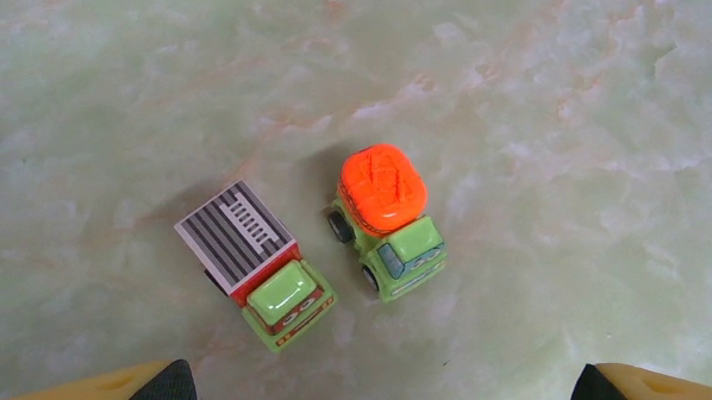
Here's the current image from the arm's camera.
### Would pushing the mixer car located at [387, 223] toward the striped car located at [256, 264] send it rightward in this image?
No

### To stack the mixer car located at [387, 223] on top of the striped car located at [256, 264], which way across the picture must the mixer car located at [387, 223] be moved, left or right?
Left

